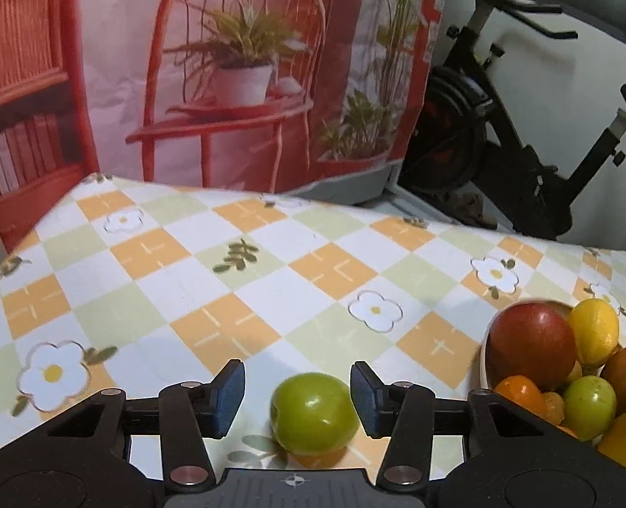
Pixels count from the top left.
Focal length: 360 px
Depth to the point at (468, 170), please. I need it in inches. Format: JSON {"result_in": 48}
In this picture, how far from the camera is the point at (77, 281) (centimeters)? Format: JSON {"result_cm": 25}
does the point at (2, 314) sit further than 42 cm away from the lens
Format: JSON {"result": false}
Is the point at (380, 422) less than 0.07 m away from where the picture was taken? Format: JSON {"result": false}
